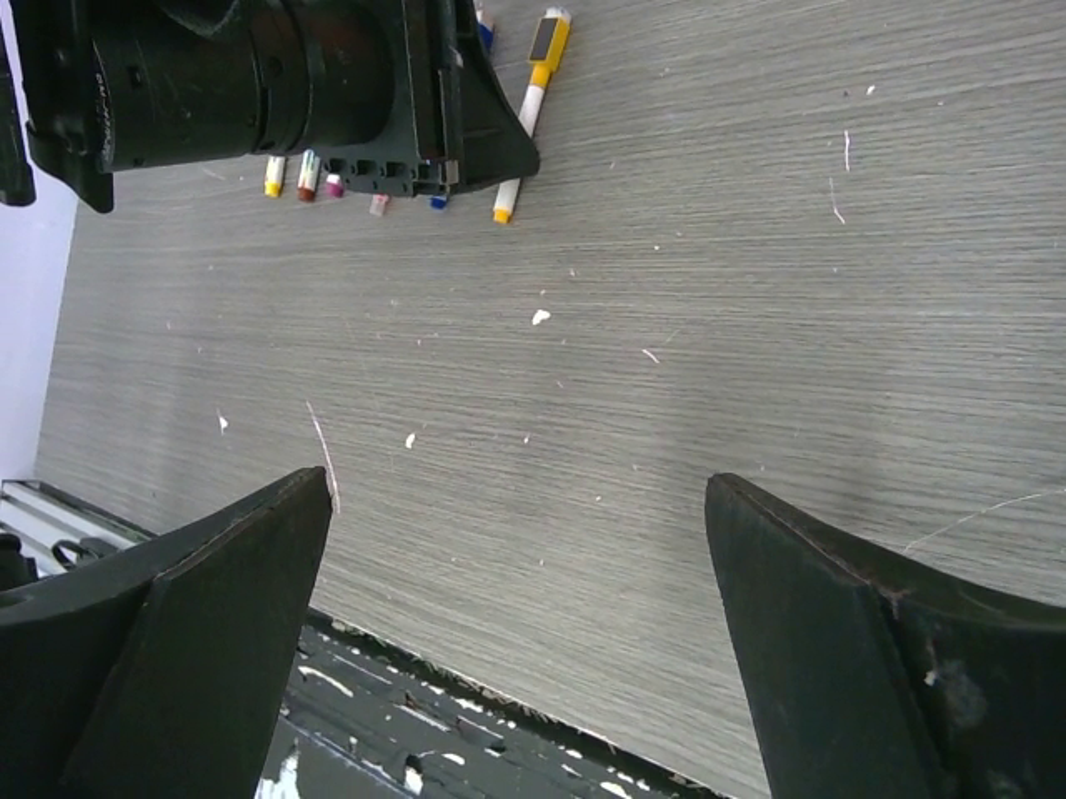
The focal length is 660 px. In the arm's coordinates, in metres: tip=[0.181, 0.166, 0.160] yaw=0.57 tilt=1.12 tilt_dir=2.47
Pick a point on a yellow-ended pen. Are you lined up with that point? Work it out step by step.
Yellow-ended pen: pixel (553, 32)
Going straight down, the gripper lands at: (722, 491)
Error right in the image ≈ -0.071 m
Error up in the image ≈ 0.233 m
Image right, in the arm's axes = (cos(yaw), sin(yaw)) = (cos(0.57), sin(0.57)) = (0.842, 0.540)
Image up, in the arm's axes = (-sin(yaw), cos(yaw)) = (-0.540, 0.842)
Move = error right × image right + error up × image up = -0.071 × (0.842, 0.540) + 0.233 × (-0.540, 0.842) = (-0.186, 0.158) m
Target = tip + move = (0.181, 0.166) + (-0.186, 0.158) = (-0.005, 0.324) m
Distance to move = √((-0.186)² + 0.158²) = 0.244 m
Lined up (within 0.02 m)? 0.244 ≥ 0.02, so no
